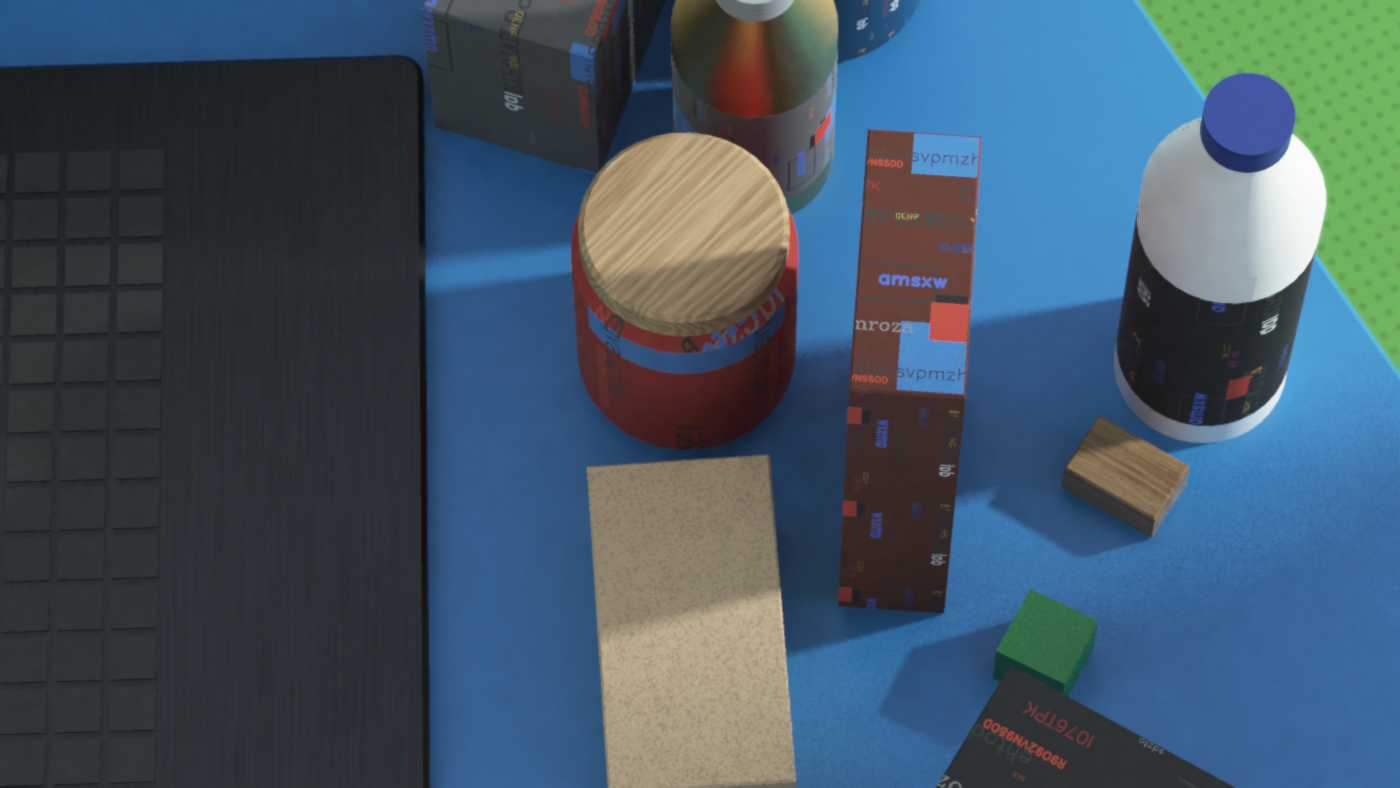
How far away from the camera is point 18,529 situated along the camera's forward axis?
1.82m

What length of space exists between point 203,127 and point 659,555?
0.848 ft

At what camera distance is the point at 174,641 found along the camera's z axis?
1.80 metres

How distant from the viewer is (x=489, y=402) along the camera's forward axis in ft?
6.07

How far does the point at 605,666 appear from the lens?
5.711 feet

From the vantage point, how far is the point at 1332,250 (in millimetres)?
2791

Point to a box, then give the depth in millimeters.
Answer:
[908,368], 1649 millimeters

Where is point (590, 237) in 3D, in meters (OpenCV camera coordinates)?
(-0.037, -0.053, 1.755)

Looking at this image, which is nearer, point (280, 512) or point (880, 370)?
point (880, 370)

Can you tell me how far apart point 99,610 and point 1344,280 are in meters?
1.14

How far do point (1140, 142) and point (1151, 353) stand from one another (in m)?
0.12

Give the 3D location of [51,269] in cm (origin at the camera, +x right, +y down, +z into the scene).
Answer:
(-23.4, -4.5, 185.8)

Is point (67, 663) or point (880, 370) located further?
point (67, 663)

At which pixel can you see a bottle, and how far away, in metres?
[1219, 265], 1.713 metres

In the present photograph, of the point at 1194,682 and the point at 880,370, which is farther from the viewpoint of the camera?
the point at 1194,682

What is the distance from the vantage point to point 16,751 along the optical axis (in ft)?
5.85

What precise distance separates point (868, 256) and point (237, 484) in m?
0.28

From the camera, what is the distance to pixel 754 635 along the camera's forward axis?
1745mm

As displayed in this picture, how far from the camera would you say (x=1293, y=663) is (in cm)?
180.7
